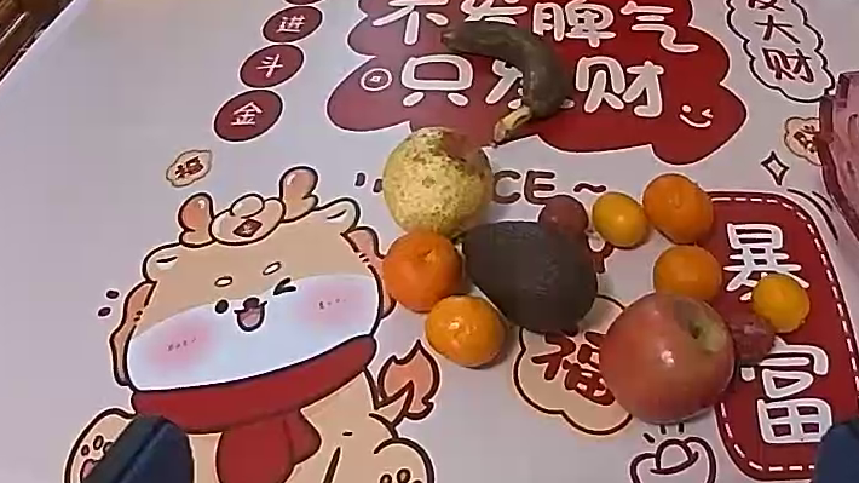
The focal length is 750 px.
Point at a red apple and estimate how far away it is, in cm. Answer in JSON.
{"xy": [666, 356], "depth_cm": 34.8}
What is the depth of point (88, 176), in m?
0.520
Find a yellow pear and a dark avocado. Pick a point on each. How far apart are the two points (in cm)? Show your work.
Yellow pear: pixel (438, 182), depth ~ 43.0 cm
Dark avocado: pixel (530, 274), depth ~ 38.9 cm
Gap in the image plane ~ 7.1 cm
Depth gap = 43.0 - 38.9 = 4.1 cm
Total distance = sqrt(gap in the image plane**2 + depth gap**2) = sqrt(7.1**2 + 4.1**2) = 8.2 cm
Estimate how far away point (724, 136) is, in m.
0.535
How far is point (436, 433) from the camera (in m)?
0.374
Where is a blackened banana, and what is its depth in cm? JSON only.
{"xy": [542, 74], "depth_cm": 54.7}
